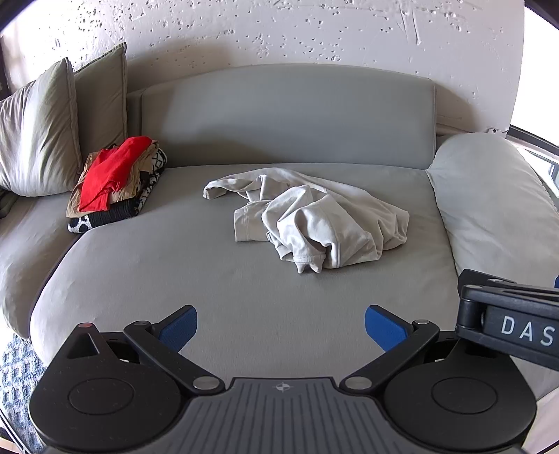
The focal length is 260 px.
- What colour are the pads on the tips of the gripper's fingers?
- The pads on the fingertips are blue.
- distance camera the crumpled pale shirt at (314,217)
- Roughly 13.8 in.
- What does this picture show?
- A black gripper with two fingers faces a grey sofa that has a crumpled pale cloth in the middle and a pile of folded fabrics to the left.
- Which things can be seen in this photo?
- Sofa, cushions, crumpled cloth, folded fabrics, black gripper
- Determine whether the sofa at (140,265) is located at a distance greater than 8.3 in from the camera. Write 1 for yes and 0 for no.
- 1
